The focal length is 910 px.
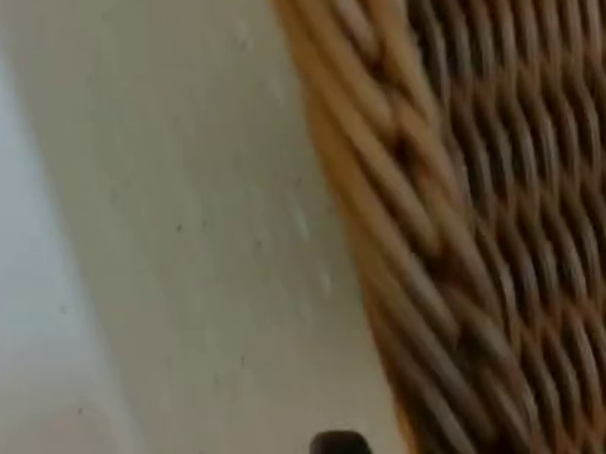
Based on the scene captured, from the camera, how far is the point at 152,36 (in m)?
0.165

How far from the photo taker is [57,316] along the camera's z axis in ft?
0.531

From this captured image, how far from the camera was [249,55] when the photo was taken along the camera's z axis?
0.171 meters

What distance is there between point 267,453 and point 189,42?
0.257ft

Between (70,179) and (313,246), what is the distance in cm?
4.7

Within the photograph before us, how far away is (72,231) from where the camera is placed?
162 millimetres

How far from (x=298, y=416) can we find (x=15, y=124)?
2.97 inches

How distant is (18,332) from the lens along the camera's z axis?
0.159m

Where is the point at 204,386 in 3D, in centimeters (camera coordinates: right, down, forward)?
(-1.8, 3.0, 17.0)

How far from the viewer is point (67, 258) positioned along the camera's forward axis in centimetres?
16.3

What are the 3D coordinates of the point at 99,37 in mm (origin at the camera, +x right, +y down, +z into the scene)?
(-36, -34, 162)

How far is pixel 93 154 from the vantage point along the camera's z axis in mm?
162

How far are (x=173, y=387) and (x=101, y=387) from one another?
13 mm

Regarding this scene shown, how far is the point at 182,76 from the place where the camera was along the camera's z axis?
0.167m

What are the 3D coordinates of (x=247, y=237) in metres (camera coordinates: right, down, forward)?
(-0.010, 0.002, 0.171)

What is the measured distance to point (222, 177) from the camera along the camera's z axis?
0.554 feet

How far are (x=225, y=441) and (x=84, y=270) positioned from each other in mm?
42
